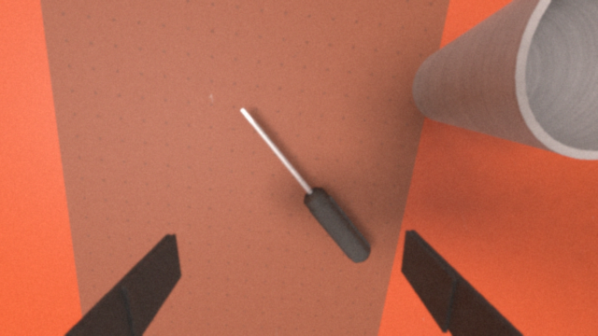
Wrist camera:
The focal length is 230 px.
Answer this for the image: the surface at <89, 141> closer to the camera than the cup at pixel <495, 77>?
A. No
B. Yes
A
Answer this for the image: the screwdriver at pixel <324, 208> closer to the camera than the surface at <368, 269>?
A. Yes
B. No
A
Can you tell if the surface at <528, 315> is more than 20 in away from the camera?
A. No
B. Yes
A
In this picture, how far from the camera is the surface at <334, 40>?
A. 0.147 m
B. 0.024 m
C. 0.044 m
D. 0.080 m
A
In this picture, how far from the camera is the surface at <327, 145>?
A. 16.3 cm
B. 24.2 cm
A
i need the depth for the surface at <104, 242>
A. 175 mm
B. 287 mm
A
